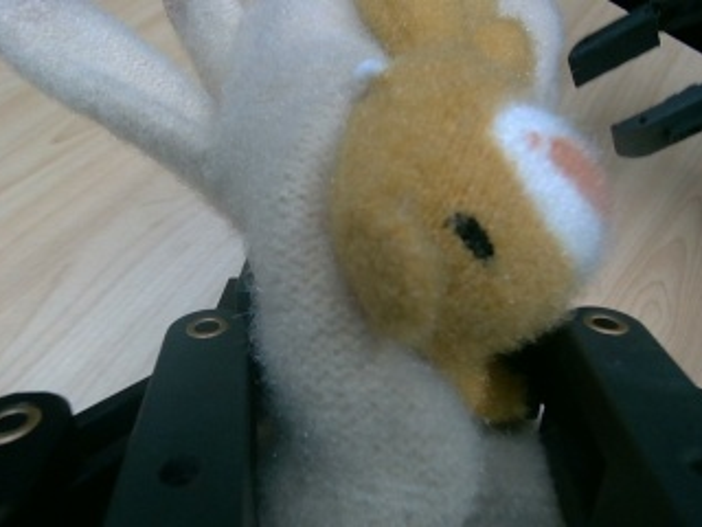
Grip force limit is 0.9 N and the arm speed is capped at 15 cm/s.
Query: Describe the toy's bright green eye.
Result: The visible eye is black, not green.
Query: I'd like to know the distance between the point at (167, 220) and the point at (248, 80).
Result: 17 centimetres.
Query: Measure how far the toy seen at (428, 251) and the point at (20, 216) are from each other.
Result: 24 centimetres.
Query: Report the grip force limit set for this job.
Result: 0.9 N
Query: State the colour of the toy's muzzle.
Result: White
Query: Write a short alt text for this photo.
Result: A soft plush animal lies between black gripper parts above a wood-grain surface.
